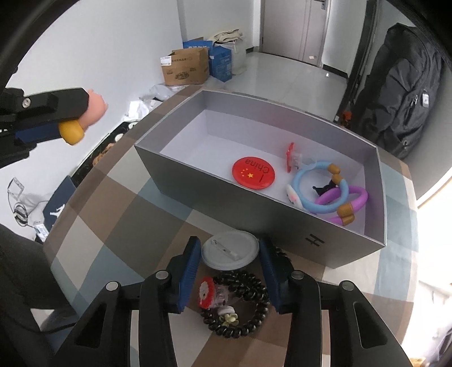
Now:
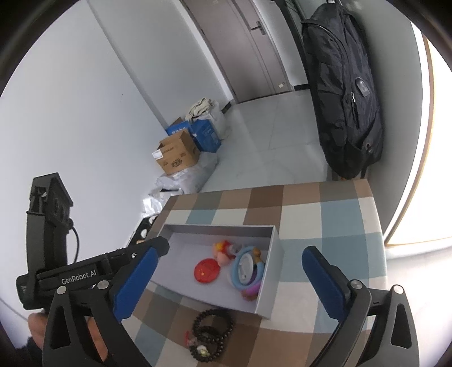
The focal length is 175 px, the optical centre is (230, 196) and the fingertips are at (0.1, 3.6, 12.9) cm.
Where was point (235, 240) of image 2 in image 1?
[305, 149]
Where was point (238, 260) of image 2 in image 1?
[304, 175]
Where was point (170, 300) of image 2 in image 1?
[169, 213]
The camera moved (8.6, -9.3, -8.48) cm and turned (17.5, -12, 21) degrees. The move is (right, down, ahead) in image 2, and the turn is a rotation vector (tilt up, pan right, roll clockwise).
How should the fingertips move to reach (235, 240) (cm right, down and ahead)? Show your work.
Same point in image 1: (305, 149)
Lens distortion: small
With the camera's turn undone = (305, 149) rotated by (-17.5, 12, -21) degrees = (332, 169)
Shift in x = 332 − 235 = 97 px
Pixels from centre = 332 − 230 = 102 px
Depth = (focal length × move right − pixels from centre × move ahead) ÷ shift = (175 × 8.6 − 102 × (-8.48)) ÷ 97 = (1505 − (-864.96)) ÷ 97 = 2369.96 ÷ 97 = 24.4 cm
Right of the camera ≈ 0.7 cm
Down from the camera ≈ 6.3 cm
Offset = (right, down, depth) − fingertips = (0.7, 6.3, 24.4) − (0.1, 3.6, 12.9) = (0.6, 2.7, 11.5) cm
Between the fingers? no
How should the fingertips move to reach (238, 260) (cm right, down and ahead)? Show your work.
Same point in image 1: (304, 175)
Lens distortion: small
With the camera's turn undone = (304, 175) rotated by (-17.5, 12, -21) degrees = (346, 193)
Shift in x = 346 − 238 = 108 px
Pixels from centre = 346 − 230 = 116 px
Depth = (focal length × move right − pixels from centre × move ahead) ÷ shift = (175 × 8.6 − 116 × (-8.48)) ÷ 108 = (1505 − (-983.68)) ÷ 108 = 2488.68 ÷ 108 = 23.0 cm
Right of the camera ≈ 1.1 cm
Down from the camera ≈ 8.9 cm
Offset = (right, down, depth) − fingertips = (1.1, 8.9, 23.0) − (0.1, 3.6, 12.9) = (1.0, 5.3, 10.1) cm
Between the fingers? no
